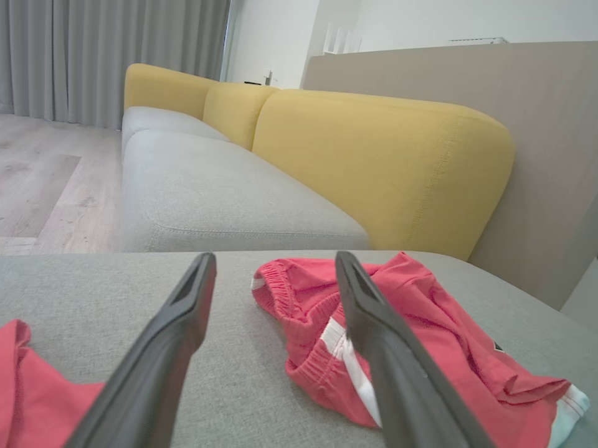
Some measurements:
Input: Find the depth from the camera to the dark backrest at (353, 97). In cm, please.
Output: dark backrest not found
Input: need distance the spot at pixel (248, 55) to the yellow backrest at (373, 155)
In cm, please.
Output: 217.3
